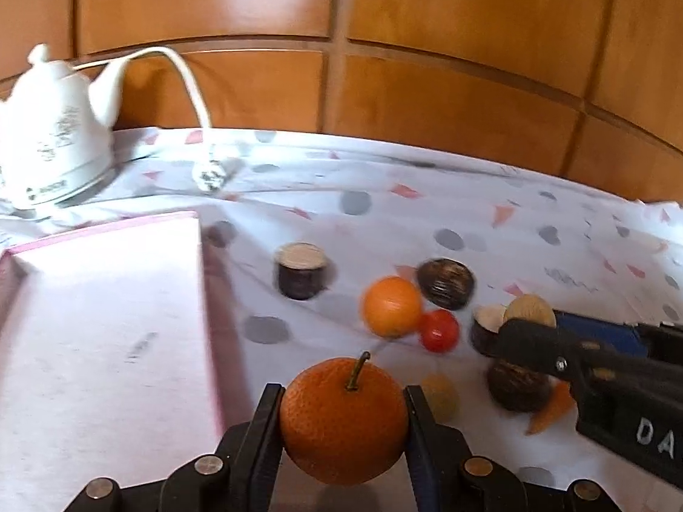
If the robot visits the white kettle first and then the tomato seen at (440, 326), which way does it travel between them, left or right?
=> right
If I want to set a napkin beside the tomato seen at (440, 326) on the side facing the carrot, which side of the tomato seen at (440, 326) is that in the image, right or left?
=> right
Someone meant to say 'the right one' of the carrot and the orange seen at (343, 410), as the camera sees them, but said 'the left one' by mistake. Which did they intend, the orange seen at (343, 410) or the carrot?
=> the carrot
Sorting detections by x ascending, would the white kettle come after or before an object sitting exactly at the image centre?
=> before
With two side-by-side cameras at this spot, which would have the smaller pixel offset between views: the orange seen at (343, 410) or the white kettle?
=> the white kettle
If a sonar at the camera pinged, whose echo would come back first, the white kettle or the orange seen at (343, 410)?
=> the orange
